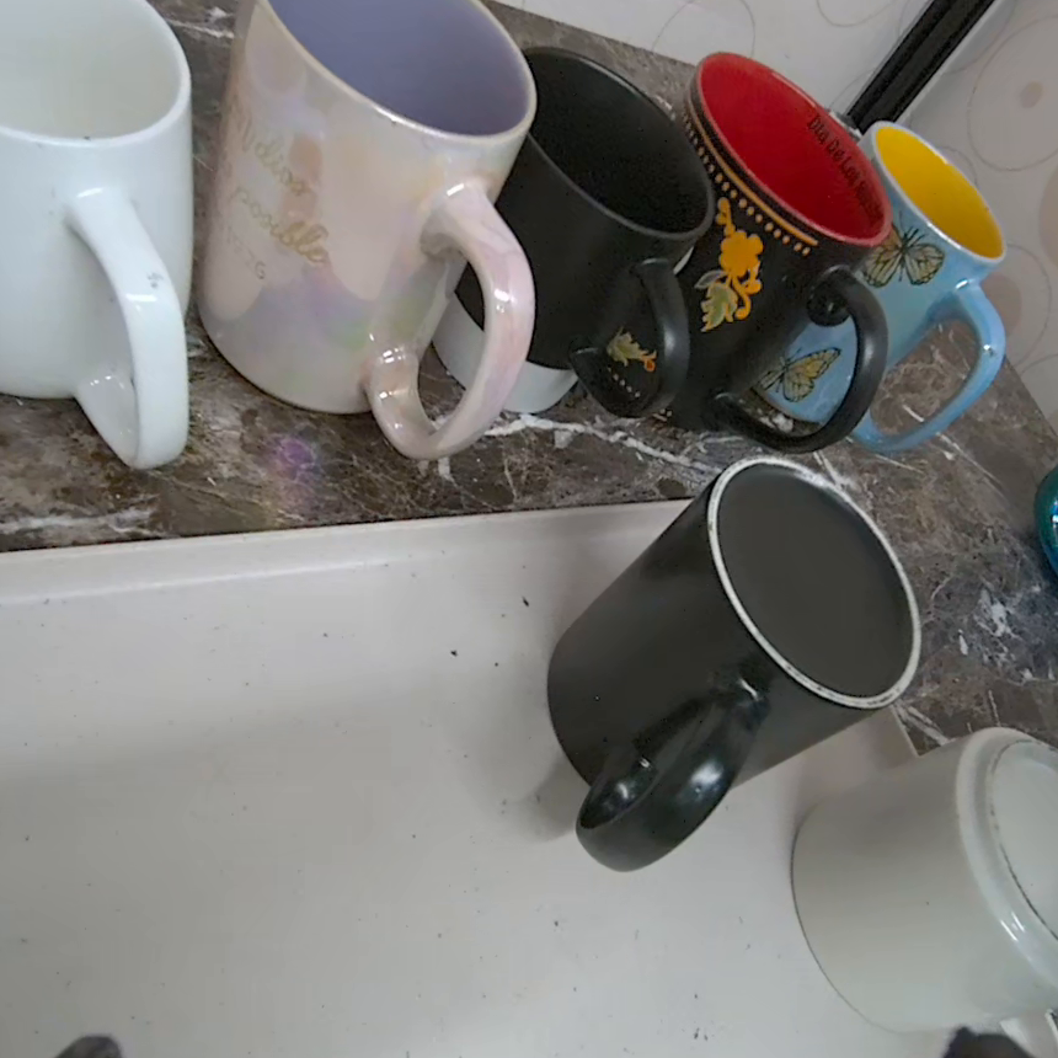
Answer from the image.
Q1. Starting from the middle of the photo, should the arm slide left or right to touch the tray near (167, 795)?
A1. left

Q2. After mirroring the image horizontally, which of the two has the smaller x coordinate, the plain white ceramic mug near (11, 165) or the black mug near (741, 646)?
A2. the black mug

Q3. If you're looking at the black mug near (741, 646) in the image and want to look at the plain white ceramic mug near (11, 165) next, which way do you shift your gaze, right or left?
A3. left

